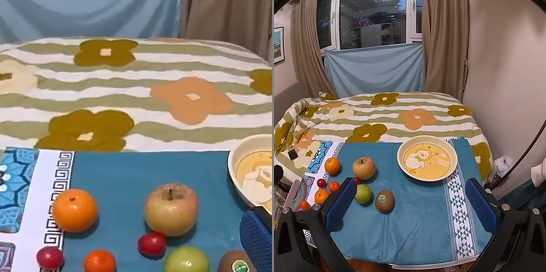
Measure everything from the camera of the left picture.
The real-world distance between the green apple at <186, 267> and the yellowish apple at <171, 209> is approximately 7.8 centimeters.
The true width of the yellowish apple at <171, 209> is 6.9 centimeters.
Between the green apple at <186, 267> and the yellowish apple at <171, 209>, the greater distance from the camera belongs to the yellowish apple.
